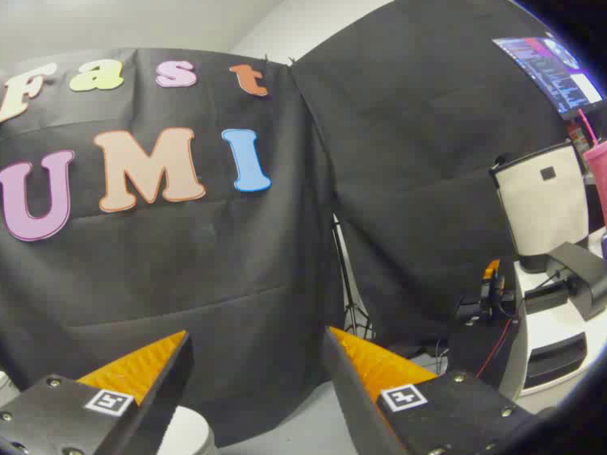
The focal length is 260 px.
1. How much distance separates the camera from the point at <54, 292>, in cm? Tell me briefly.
The estimated depth of the point at <54, 292> from the camera is 50.4 cm.
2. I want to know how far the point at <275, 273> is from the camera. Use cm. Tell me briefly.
The distance between the lens and the point at <275, 273> is 93.9 cm.
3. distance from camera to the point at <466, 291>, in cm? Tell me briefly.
The range from the camera to the point at <466, 291> is 90.6 cm.
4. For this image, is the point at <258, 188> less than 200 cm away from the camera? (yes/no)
Yes
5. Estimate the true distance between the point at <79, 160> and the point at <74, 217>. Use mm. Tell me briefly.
The distance separating the point at <79, 160> and the point at <74, 217> is roughly 225 mm.
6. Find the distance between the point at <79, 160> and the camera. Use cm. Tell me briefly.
Measured from the camera, the point at <79, 160> is 60.9 cm away.
